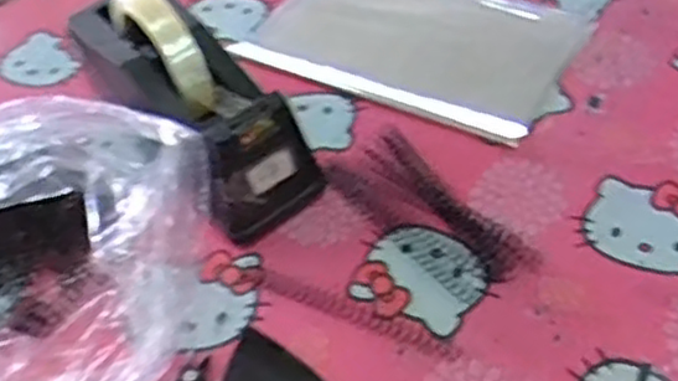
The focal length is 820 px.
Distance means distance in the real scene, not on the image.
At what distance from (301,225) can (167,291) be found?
116 mm

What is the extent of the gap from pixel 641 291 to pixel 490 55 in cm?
22.7

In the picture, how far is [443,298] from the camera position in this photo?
0.508m

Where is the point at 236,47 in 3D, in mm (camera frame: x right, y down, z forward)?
(-86, -120, 691)

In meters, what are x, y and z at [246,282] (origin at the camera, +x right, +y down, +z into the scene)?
(-0.059, 0.058, 0.531)

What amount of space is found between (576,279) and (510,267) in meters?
0.041

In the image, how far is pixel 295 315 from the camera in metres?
0.510

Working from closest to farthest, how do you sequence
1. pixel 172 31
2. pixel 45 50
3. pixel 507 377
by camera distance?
pixel 507 377 → pixel 172 31 → pixel 45 50

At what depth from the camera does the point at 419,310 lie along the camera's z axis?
1.655 feet

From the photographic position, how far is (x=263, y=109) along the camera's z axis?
51.8 centimetres

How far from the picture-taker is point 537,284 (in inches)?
19.87

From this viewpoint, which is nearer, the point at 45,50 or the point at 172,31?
the point at 172,31

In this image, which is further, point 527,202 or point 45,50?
point 45,50

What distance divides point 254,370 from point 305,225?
12.3 cm

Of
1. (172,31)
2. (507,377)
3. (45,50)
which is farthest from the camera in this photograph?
(45,50)

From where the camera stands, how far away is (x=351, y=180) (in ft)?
1.895

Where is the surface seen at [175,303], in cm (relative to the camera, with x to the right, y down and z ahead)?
(-9.3, 6.4, 47.9)

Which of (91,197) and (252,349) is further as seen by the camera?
(91,197)

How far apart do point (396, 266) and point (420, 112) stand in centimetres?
13.7

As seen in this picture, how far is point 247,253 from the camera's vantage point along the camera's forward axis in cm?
55.1

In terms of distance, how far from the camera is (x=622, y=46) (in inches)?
25.18

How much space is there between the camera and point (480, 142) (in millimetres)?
589

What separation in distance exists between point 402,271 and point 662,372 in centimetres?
16.2
